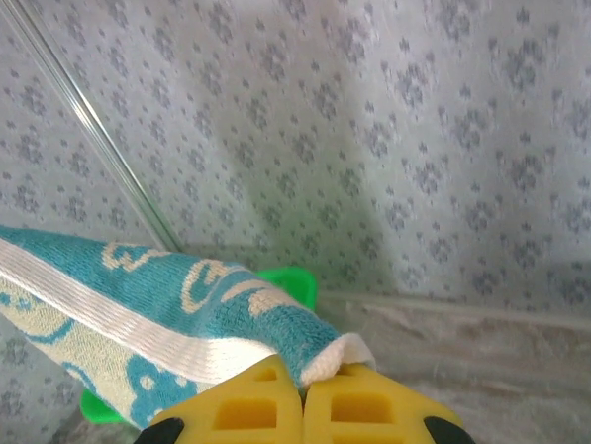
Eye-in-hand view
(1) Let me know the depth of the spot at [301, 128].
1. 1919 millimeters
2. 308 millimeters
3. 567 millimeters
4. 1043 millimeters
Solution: 3.
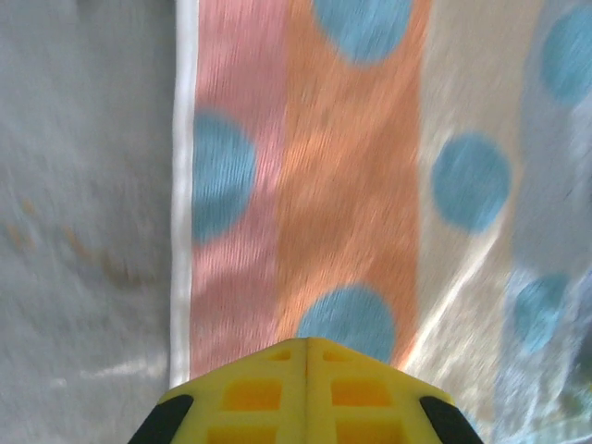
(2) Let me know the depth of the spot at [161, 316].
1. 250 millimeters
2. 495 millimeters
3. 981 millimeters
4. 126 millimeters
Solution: 4.
